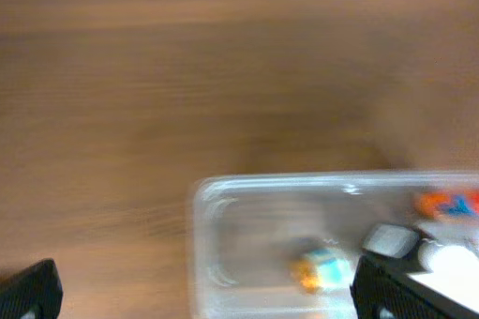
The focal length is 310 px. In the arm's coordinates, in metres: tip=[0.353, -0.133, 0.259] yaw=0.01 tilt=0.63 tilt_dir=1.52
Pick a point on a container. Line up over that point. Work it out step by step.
Container: pixel (260, 213)
Going straight down, the gripper lands at: (198, 234)
Gap right in the picture: about 0.074 m
Gap up in the picture: about 0.025 m
Picture right, in the arm's axes = (cos(yaw), sin(yaw)) = (cos(0.01), sin(0.01)) = (1.000, 0.010)
Picture up, in the arm's axes = (-sin(yaw), cos(yaw)) = (-0.010, 1.000)
Move = gap right * picture right + gap up * picture up = 0.074 * (1.000, 0.010) + 0.025 * (-0.010, 1.000) = (0.074, 0.026) m
Target = tip + move = (0.353, -0.133) + (0.074, 0.026) = (0.427, -0.107) m
Length of the move = sqrt(0.074^2 + 0.026^2) = 0.078 m
Lined up to begin with (within 0.02 m)? 0.078 >= 0.02, so no
